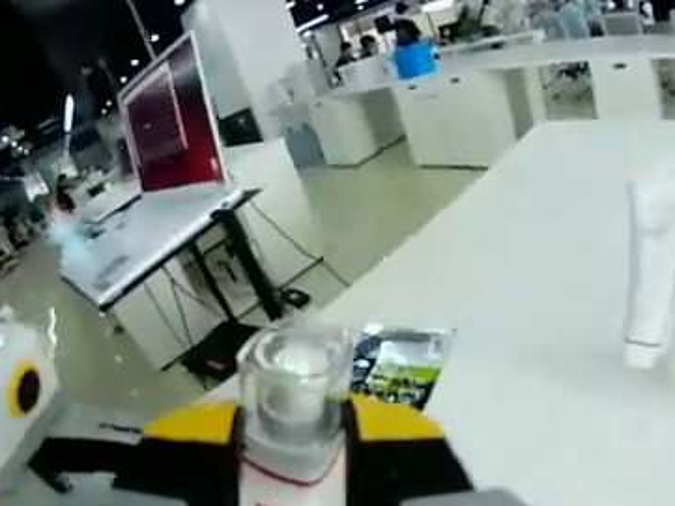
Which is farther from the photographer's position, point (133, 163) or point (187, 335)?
point (187, 335)

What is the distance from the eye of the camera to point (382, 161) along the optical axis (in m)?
3.790

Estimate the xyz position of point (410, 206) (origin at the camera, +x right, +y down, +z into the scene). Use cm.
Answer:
(50.6, -31.7, 266.3)

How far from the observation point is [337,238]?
2.607 metres

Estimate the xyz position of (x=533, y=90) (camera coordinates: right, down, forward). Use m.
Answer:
(1.740, -1.354, 2.883)

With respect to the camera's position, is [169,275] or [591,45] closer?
[169,275]

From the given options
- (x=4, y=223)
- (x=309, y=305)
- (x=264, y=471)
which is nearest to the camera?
(x=264, y=471)

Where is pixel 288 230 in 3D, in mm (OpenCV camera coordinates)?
(-269, -125, 2174)

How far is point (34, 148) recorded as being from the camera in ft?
12.526

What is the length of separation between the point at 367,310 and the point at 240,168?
1.575m

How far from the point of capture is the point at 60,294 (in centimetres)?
323.8

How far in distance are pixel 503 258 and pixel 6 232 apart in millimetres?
5516

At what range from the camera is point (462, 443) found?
29.9 centimetres

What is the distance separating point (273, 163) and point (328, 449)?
6.602ft

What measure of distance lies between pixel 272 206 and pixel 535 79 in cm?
256.8

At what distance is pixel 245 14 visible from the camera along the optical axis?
4.009 metres

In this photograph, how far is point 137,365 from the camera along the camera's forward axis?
194.4 cm

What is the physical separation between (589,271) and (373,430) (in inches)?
17.46

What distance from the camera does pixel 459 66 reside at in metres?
2.878

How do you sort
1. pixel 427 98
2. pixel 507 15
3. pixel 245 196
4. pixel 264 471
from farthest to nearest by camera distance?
1. pixel 507 15
2. pixel 427 98
3. pixel 245 196
4. pixel 264 471

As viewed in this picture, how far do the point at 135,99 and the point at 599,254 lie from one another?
2.642 feet

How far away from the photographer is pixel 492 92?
2.510 m

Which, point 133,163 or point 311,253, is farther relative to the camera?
point 311,253
